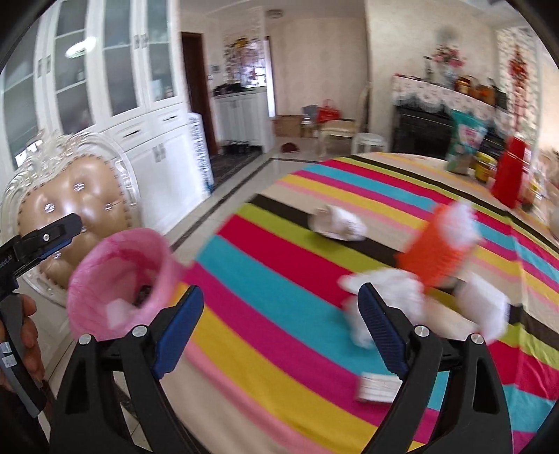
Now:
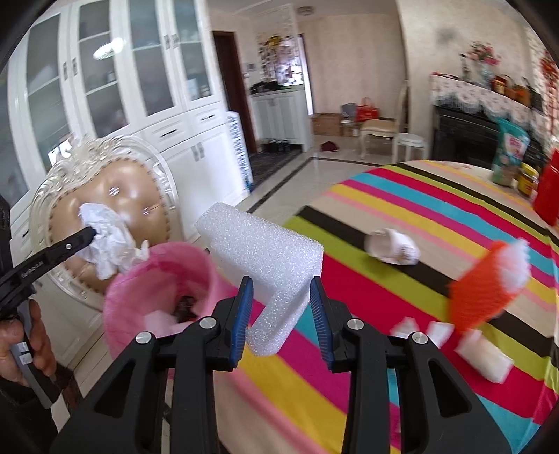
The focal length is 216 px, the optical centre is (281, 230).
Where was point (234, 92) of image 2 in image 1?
[197, 93]
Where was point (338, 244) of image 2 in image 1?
[285, 225]
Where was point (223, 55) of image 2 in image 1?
[189, 57]
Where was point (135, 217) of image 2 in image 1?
[97, 213]
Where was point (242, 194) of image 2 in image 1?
[202, 195]
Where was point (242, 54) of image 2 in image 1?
[208, 56]
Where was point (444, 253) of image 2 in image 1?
[392, 230]
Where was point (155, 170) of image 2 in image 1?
[117, 167]
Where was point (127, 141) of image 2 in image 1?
[92, 138]
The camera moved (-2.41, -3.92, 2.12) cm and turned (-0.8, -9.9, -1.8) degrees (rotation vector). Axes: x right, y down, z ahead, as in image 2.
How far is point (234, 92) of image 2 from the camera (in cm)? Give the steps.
In image 1: (197, 93)
Lens distortion: too large to triangulate
Depth ~ 272.6 cm
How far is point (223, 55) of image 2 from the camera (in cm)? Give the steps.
In image 1: (189, 57)
Lens distortion: too large to triangulate
Depth ~ 225.5 cm
